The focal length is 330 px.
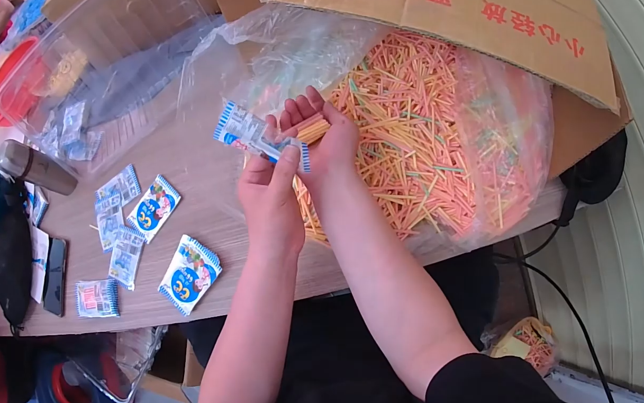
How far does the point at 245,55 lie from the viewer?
0.451 meters

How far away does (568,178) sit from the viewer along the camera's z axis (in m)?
0.434

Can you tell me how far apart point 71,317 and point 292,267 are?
49.8 cm

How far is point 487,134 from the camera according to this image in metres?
0.448

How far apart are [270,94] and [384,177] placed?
8.71 inches

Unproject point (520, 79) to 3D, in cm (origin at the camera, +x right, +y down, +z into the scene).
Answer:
(27.5, -16.8, 36.9)

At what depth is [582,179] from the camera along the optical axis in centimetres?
42.8

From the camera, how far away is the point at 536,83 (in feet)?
1.187

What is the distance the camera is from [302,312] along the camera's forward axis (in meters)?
0.555

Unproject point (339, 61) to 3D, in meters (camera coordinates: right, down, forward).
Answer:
(0.023, -0.182, 0.397)

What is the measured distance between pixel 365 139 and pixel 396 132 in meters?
0.048

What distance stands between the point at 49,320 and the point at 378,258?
66.6 centimetres

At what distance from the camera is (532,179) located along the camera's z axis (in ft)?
1.405

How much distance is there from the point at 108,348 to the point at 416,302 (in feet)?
3.145

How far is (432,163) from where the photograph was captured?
460 mm

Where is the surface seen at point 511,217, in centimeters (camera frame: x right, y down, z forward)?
(29.2, 2.5, 44.1)

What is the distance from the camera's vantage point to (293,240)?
34.8 centimetres

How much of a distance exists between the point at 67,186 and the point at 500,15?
2.573 ft
